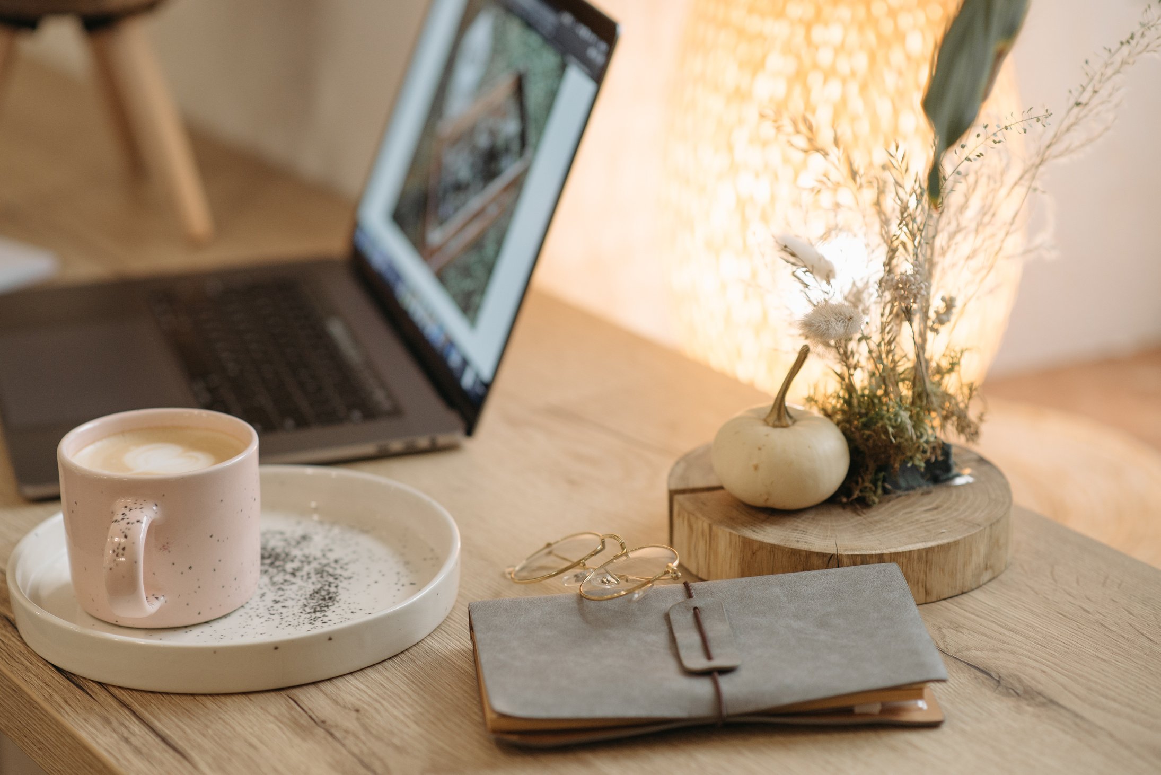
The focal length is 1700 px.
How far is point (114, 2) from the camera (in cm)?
130.0
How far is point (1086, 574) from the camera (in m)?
0.83
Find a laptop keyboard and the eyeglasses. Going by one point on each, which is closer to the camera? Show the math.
Laptop keyboard: at (270, 357), depth ~ 104.8 cm
Eyeglasses: at (599, 574), depth ~ 77.7 cm
Compare the depths: 77.7 < 104.8
Answer: eyeglasses
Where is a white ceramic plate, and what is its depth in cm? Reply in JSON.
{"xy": [297, 608], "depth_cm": 77.2}
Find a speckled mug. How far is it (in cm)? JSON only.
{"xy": [161, 527], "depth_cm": 72.1}
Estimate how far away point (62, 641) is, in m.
0.74
